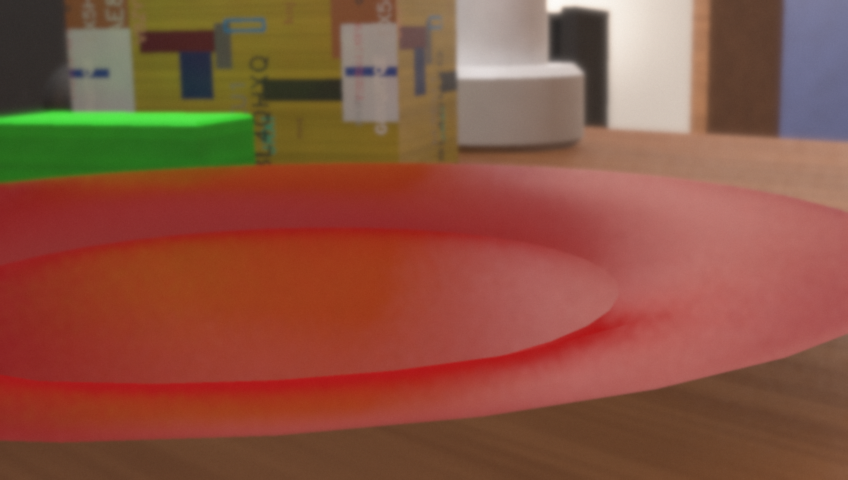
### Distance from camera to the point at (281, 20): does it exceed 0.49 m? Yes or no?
no

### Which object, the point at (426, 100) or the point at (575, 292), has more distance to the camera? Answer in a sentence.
In this photo, of the point at (426, 100) and the point at (575, 292), the more distant one is the point at (426, 100).

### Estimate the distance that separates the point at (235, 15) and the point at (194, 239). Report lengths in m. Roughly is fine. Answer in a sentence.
The 3D distance between the point at (235, 15) and the point at (194, 239) comes to 0.14 m.

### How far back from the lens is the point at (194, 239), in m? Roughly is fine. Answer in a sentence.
The camera sees the point at (194, 239) at a depth of 0.26 m.

